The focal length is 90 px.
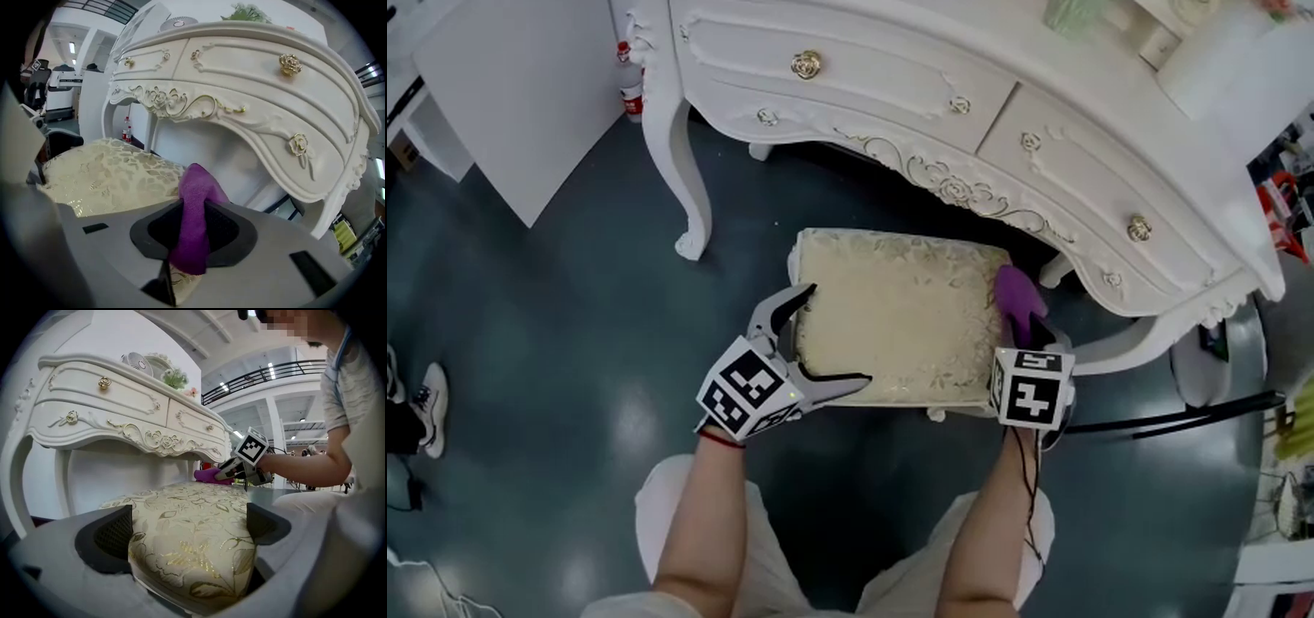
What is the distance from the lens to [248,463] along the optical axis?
8.59 inches

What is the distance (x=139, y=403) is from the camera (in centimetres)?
20.8

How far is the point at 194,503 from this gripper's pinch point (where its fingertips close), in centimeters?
3.8

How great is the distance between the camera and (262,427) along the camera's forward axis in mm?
3086

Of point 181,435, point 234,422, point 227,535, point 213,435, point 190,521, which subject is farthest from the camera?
point 234,422

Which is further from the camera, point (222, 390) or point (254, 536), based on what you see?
point (222, 390)

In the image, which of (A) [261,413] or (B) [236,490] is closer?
(B) [236,490]

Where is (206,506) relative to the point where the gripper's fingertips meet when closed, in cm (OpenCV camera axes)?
(1.6, 1.3, 2.2)

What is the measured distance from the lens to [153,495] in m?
0.172

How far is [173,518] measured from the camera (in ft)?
0.315

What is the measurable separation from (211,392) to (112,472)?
4272 mm

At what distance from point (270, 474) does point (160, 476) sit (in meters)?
0.691

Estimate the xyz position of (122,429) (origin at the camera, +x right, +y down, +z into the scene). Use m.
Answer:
(-0.164, -0.081, 0.182)

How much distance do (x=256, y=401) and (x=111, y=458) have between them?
3.134 meters

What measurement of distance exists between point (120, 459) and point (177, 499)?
555 millimetres

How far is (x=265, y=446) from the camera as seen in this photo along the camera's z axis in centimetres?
17.9

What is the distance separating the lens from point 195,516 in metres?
0.102

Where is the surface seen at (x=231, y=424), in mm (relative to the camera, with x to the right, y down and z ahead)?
(1797, -1741, 3736)

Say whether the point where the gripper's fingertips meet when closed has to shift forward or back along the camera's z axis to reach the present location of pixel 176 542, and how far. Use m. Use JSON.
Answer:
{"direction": "back", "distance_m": 0.048}

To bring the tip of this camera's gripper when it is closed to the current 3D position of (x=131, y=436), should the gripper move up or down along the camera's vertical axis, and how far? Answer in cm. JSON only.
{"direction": "up", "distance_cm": 12.0}

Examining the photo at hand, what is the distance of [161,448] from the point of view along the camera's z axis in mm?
261

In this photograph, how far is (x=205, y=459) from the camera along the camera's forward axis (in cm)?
44.0

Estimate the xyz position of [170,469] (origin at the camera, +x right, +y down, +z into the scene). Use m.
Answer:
(-0.184, 0.051, 0.767)

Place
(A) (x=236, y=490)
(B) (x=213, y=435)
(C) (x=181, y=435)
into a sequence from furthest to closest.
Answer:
(B) (x=213, y=435), (C) (x=181, y=435), (A) (x=236, y=490)

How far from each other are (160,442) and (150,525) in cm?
22.1

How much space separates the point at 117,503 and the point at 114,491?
1.759 feet

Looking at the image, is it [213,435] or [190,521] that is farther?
[213,435]
